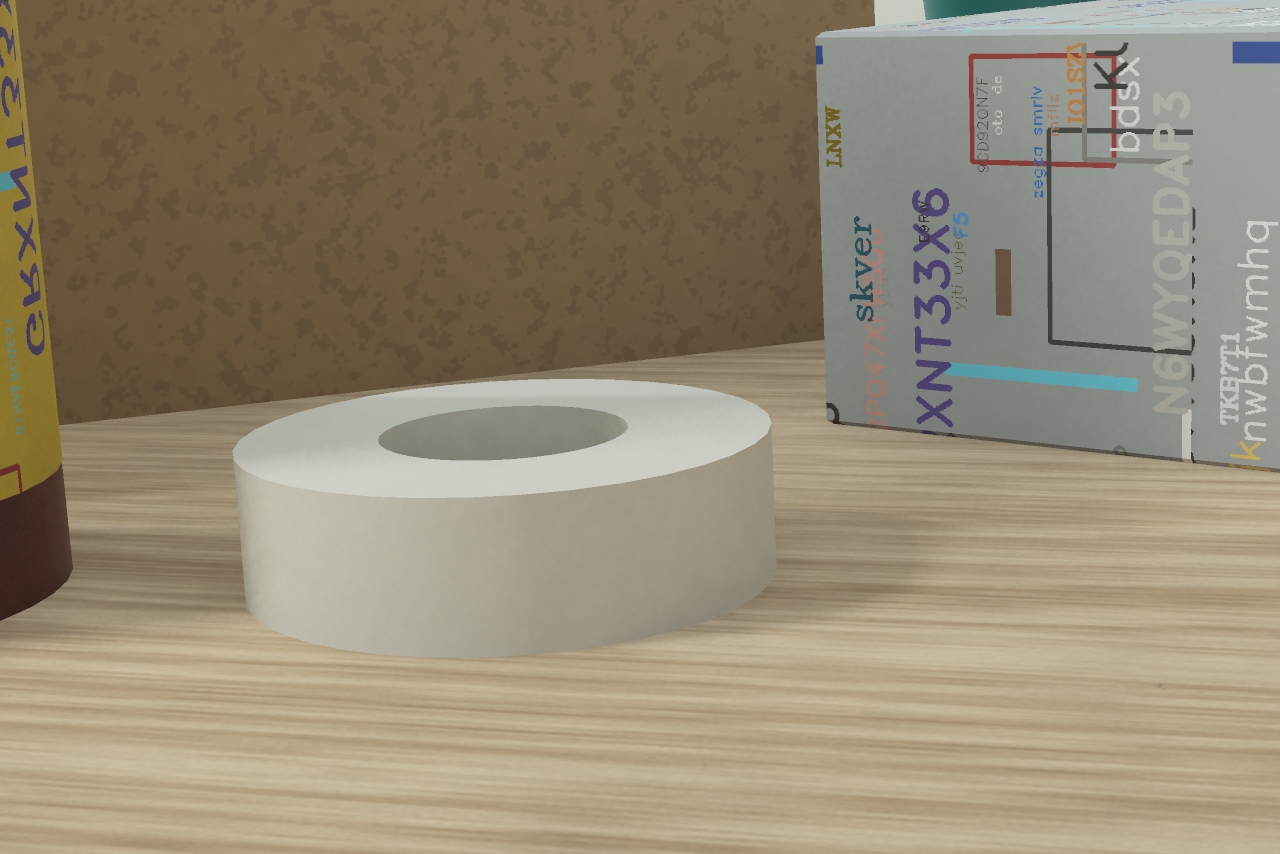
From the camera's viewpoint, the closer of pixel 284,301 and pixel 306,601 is pixel 306,601.
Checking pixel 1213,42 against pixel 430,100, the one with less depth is pixel 1213,42.
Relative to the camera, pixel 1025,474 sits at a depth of 33 centimeters.
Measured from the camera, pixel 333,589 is 26 centimeters away.
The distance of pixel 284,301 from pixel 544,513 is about 17 centimeters.
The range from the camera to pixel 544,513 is 26 centimeters.
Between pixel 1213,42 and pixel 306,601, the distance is 15 centimeters.
